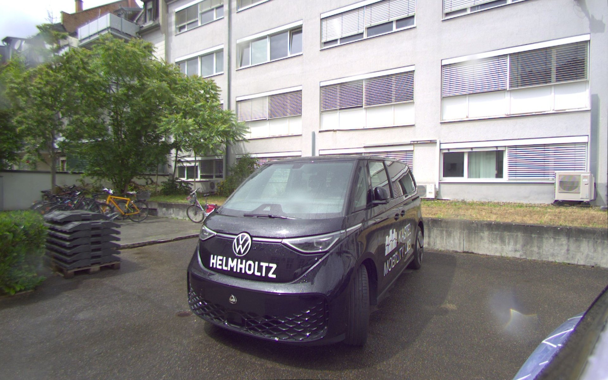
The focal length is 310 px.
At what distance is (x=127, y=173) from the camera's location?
14.8m

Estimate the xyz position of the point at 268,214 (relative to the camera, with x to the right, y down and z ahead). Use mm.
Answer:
(-328, 274, 3220)

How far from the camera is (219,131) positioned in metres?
14.3

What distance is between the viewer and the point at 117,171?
14237mm

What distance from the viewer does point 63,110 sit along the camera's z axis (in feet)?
41.0

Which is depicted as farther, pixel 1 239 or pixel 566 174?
pixel 566 174

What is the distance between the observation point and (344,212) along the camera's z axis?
118 inches

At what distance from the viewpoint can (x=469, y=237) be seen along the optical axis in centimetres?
668

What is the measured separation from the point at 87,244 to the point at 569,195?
1266 cm

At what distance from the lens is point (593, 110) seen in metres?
9.71

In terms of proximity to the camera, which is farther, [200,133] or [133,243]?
[200,133]

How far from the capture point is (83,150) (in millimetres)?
14703

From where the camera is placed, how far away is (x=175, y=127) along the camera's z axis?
12.2 metres

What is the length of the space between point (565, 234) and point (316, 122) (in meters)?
10.5

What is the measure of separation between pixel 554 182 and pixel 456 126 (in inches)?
138

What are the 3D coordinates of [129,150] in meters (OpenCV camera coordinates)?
(-7.34, -1.50, 13.54)

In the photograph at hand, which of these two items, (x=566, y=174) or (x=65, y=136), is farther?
(x=65, y=136)

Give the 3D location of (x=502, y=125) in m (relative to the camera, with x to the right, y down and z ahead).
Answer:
(7.06, -2.05, 10.97)

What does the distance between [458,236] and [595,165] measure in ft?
21.6

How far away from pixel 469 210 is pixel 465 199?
241cm

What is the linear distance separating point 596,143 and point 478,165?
321cm

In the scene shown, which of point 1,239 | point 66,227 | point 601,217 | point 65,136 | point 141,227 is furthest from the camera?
point 65,136

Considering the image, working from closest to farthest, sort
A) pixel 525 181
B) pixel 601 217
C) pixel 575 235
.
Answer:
pixel 575 235, pixel 601 217, pixel 525 181
